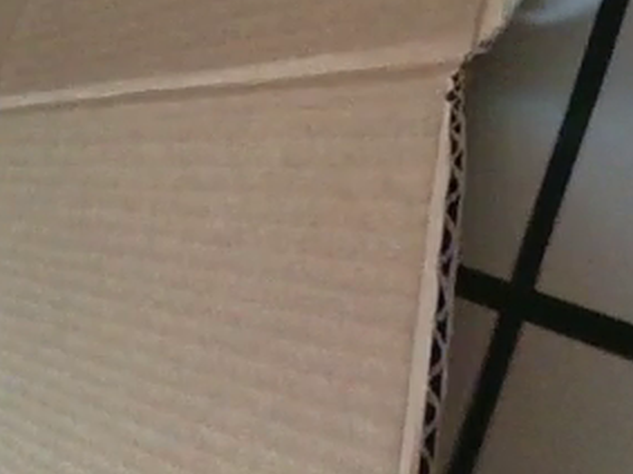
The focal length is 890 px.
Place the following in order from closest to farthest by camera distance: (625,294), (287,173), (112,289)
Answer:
(625,294)
(287,173)
(112,289)

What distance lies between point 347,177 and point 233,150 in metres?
0.03

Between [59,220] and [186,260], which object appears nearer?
[186,260]

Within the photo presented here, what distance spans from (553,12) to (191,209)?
0.07 metres

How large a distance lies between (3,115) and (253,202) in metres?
0.10

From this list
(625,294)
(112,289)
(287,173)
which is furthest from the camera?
(112,289)

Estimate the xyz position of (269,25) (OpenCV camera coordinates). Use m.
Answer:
(-0.007, -0.033, 0.147)

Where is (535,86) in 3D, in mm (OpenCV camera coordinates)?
(27, -19, 112)

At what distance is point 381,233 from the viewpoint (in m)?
0.12

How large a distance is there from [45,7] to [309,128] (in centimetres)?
10.4

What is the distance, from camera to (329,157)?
13.0cm

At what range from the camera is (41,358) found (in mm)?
182

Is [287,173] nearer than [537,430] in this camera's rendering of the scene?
No

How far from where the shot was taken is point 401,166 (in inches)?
4.67

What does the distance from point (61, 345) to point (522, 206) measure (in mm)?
104

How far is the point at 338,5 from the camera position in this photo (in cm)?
13.5

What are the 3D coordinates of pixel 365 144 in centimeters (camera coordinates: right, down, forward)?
(0.7, -1.3, 12.4)

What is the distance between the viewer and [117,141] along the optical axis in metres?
0.17

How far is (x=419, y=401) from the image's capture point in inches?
4.27

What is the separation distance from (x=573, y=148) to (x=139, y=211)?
3.37 inches

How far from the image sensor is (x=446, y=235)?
11.2 centimetres

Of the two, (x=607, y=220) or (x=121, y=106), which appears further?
(x=121, y=106)

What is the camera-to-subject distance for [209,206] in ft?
0.49
